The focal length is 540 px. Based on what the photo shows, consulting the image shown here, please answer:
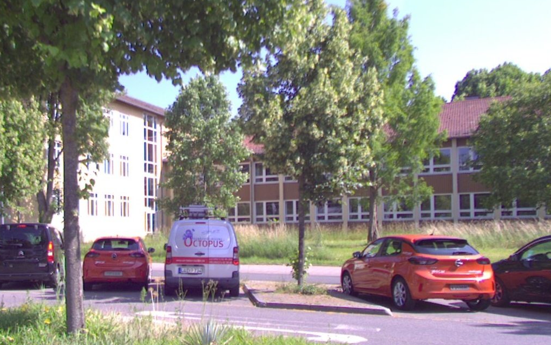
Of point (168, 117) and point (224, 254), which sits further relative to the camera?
point (168, 117)

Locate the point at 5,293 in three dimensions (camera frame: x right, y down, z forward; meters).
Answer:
(-6.67, 2.90, 12.39)

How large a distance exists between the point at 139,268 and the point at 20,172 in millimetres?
6367

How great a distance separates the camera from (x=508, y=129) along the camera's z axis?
100ft

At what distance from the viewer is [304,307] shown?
33.0 feet

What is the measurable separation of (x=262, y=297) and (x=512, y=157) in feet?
72.9

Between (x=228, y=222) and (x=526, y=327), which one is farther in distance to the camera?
(x=228, y=222)

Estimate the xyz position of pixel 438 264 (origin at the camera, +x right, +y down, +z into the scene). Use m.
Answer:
(2.88, 1.62, 10.29)

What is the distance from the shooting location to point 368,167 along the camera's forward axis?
1200cm

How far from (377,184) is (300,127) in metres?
2.31

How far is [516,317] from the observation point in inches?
381

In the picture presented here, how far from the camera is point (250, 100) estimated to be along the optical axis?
38.3ft

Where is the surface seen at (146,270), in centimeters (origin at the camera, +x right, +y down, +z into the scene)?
(-323, 238, 1320)

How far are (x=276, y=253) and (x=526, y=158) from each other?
15.1m

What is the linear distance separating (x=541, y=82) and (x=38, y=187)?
26.6 m

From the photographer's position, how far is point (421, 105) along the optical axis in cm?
2955

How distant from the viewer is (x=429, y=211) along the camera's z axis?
52.9 meters

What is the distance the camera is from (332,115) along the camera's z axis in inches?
458

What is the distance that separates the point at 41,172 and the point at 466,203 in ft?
140

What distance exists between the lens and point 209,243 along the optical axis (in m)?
12.0

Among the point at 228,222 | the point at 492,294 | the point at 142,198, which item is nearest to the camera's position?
the point at 492,294

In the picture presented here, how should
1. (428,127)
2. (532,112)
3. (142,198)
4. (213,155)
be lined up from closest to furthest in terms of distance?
(428,127)
(532,112)
(213,155)
(142,198)
